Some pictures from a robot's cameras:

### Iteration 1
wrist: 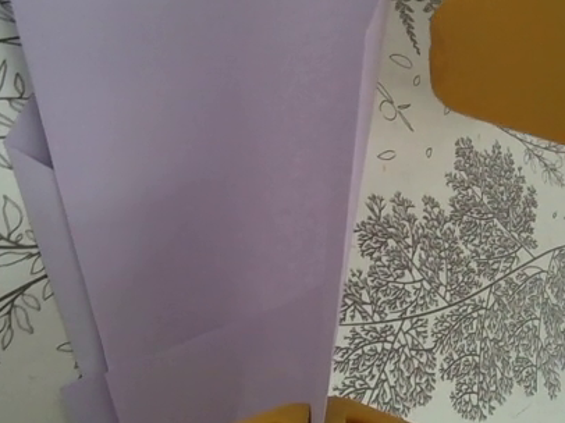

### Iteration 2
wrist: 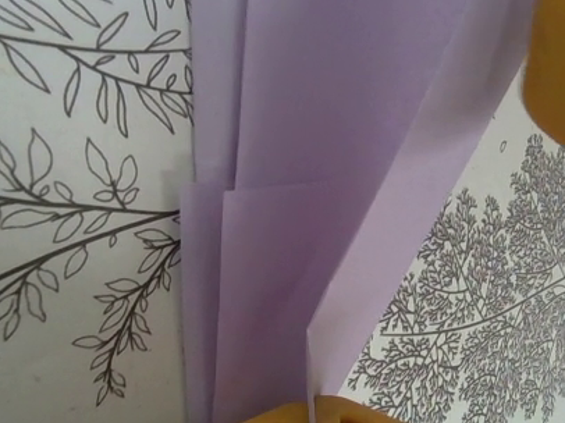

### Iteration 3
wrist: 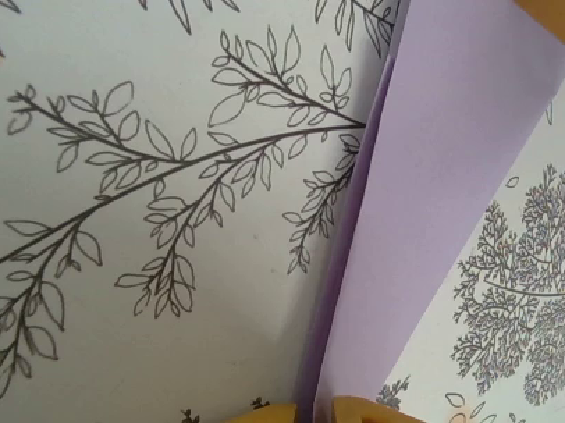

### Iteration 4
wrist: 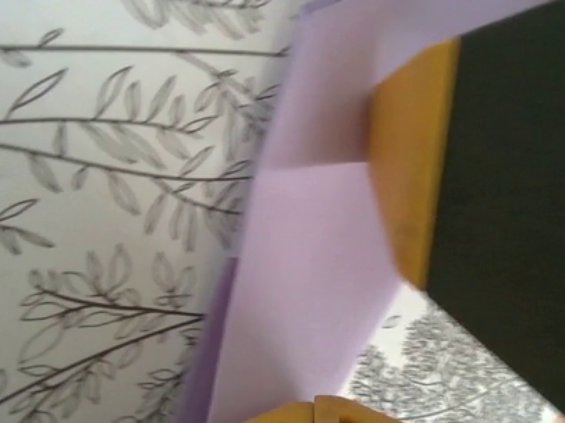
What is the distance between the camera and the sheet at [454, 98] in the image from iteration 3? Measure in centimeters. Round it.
11 cm.
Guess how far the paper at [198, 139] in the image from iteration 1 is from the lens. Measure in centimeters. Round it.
12 cm.
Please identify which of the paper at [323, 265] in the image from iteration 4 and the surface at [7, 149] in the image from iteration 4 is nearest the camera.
The surface at [7, 149] in the image from iteration 4.
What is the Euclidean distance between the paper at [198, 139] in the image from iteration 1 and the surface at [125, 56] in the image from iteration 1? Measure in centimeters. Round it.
2 cm.
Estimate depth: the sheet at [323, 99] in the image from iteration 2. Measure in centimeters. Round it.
9 cm.
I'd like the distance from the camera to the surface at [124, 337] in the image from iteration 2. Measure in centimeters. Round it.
8 cm.
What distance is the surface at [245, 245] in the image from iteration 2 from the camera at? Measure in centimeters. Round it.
9 cm.
